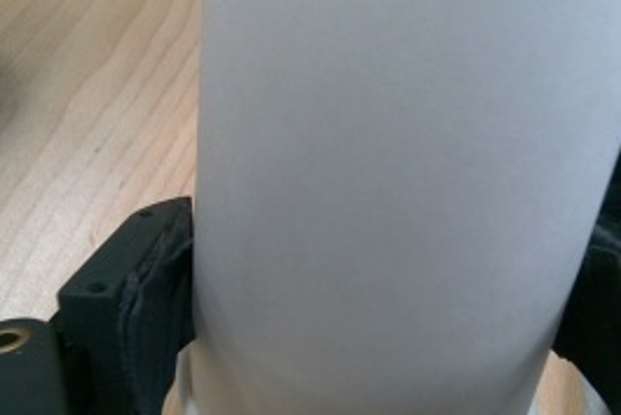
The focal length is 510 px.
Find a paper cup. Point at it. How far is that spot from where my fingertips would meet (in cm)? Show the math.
Where the fingertips would meet: at (357, 259), depth ≈ 11.4 cm
Paper cup: at (425, 69), depth ≈ 5.5 cm
Forward = object depth − fingertip depth = 5.5 − 11.4 = -5.9 cm
Right of the fingertips ≈ 0.2 cm
Down from the fingertips ≈ -2.4 cm
Distance = √(forward² + right² + down²) = √((-5.9)² + 0.2² + (-2.4)²) = 6.4 cm
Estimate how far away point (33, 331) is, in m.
0.066
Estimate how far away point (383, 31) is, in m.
0.054
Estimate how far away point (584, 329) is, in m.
0.084
